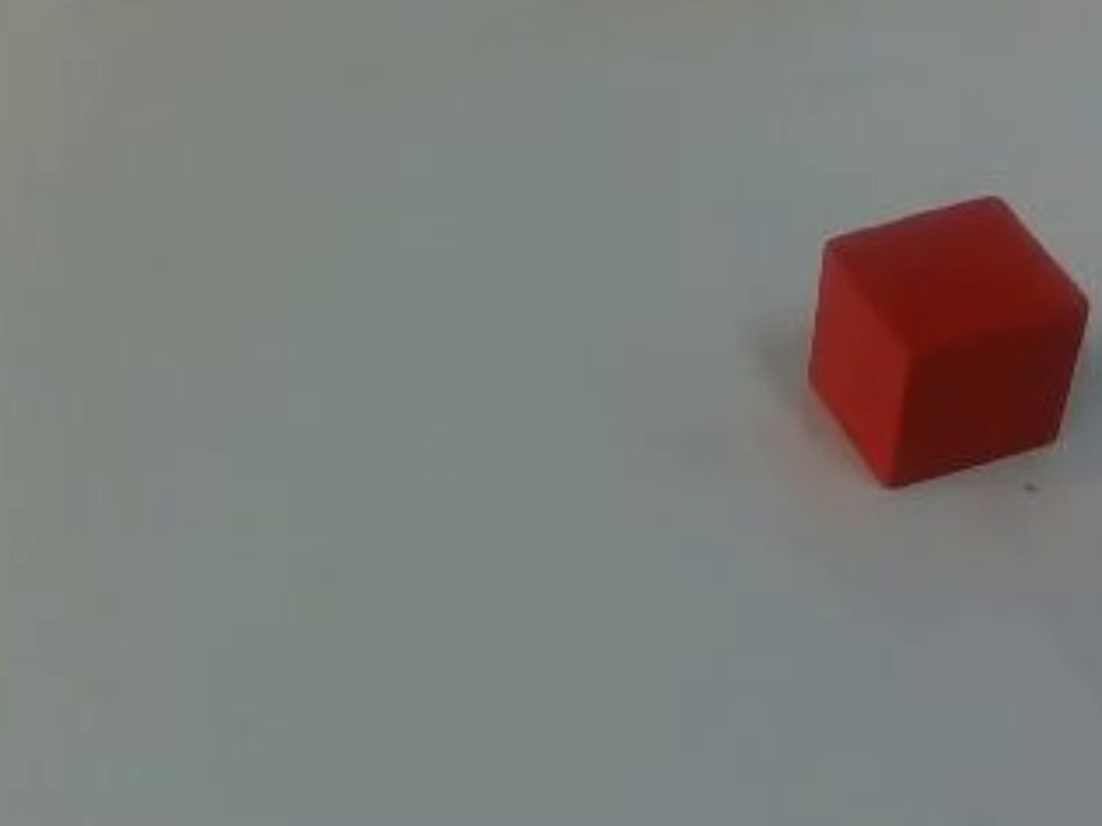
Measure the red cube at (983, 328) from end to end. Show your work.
True size ≈ 7.2 cm
Edges: (813, 377), (1086, 299)
Size in the image = √((1086 − 813)² + (377 − 299)²) = 284 px
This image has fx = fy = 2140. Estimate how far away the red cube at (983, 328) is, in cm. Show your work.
Distance = focal length × true size / size in the image = 2140 × 7.2 / 284 = 54.3 cm
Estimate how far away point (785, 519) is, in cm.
55.3
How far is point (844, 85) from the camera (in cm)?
67.7
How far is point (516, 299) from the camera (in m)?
0.616
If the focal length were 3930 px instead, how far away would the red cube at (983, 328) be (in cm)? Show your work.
Distance = focal length × true size / size in the image = 3930 × 7.2 / 284 = 99.6 cm
